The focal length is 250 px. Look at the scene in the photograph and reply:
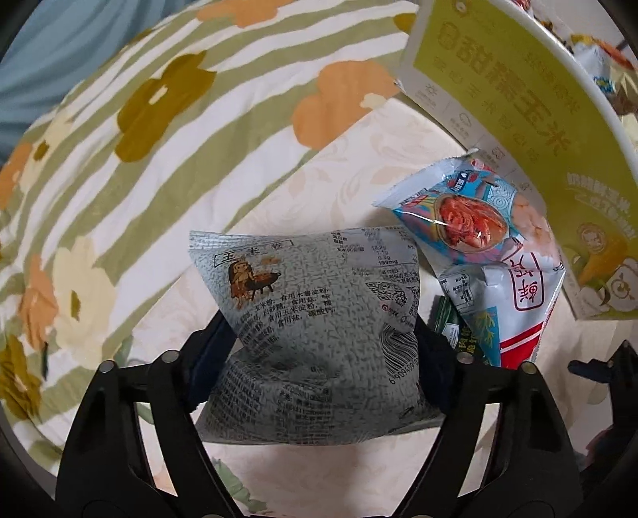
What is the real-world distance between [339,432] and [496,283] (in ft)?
0.33

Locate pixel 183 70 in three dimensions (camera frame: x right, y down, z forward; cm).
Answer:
(-28.6, -36.7, 36.3)

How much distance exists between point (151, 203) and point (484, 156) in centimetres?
43.4

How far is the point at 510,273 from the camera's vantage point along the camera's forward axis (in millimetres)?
91

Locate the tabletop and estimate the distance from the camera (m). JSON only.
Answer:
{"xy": [327, 187], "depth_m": 0.157}

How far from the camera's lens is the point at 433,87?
136mm

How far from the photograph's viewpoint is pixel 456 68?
10.6cm

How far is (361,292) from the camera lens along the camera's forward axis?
0.09 metres

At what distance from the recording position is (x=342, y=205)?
0.15m

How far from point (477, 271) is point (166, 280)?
36.7 centimetres

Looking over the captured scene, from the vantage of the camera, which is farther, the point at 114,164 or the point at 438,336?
the point at 114,164

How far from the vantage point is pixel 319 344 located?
0.08 meters

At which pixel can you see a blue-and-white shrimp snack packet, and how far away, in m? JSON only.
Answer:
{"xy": [479, 235], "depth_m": 0.086}

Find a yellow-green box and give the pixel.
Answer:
(518, 104)

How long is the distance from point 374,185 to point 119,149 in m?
0.49

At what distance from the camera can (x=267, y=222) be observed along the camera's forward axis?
0.501ft

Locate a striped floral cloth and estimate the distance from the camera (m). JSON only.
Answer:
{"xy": [140, 120], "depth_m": 0.346}

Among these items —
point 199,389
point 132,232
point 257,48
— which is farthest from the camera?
point 257,48

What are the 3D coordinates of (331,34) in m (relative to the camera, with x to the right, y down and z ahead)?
(0.029, -0.493, 0.418)

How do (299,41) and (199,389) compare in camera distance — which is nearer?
(199,389)

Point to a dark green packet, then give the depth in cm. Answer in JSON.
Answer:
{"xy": [449, 319], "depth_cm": 13.0}

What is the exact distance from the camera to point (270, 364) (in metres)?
0.08

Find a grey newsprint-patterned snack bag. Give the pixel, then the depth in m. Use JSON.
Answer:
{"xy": [319, 315], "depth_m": 0.081}
